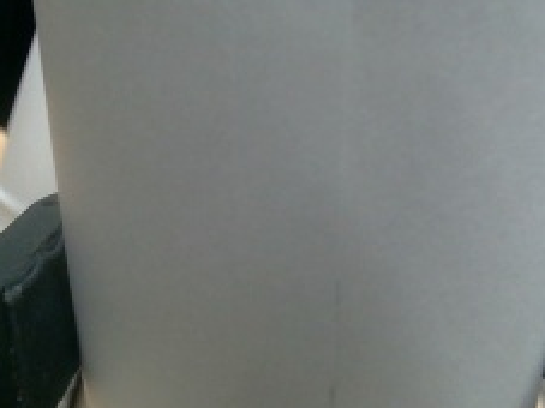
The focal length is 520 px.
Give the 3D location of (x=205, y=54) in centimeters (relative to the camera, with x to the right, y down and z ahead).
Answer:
(-0.6, -1.3, 4.5)

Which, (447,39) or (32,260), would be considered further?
(32,260)

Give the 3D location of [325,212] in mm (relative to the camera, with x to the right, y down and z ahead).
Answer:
(5, 1, 49)

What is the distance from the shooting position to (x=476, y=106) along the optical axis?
4.8cm

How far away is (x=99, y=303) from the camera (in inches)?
2.52

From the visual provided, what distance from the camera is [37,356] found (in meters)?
0.068

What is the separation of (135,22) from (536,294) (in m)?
0.054

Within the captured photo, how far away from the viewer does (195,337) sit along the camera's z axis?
0.057 metres

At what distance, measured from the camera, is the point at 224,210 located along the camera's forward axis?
0.164 feet

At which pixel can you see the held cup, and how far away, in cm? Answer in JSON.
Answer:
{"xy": [325, 212], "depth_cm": 4.9}

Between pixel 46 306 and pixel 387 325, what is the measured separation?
0.045 metres

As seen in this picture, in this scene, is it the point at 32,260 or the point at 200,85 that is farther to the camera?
the point at 32,260

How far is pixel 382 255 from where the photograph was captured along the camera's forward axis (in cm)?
5.1

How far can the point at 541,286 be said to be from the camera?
6.3 cm

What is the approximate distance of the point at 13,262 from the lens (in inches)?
2.68

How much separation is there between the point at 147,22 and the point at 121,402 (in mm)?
48

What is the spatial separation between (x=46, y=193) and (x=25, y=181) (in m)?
0.011
